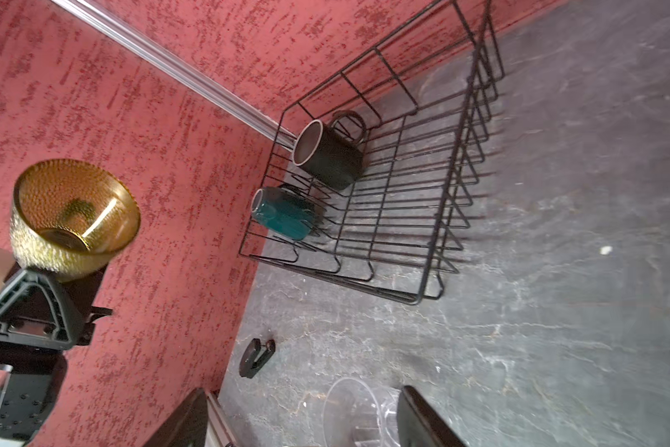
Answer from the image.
The black mug @ (328, 155) lies at roughly 0.464 m from the camera.
In the wrist view, the vertical jog that puts the tool tip in line with the black mug @ (328, 155) is 0.005 m up.
Compared with the fingertips, the black mug @ (328, 155) sits off to the side by 0.047 m to the right.
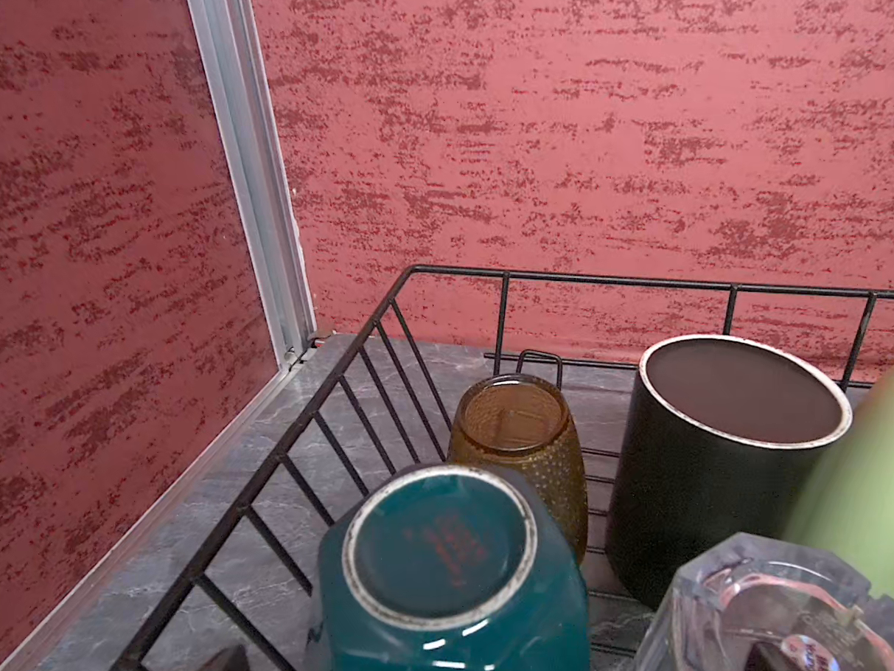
The teal mug @ (444, 624) lies at roughly 0.102 m from the camera.
In the wrist view, the vertical jog that puts the tool tip in line with the teal mug @ (444, 624) is 0.001 m up.
Compared with the fingertips, the teal mug @ (444, 624) sits off to the side by 0.011 m to the left.
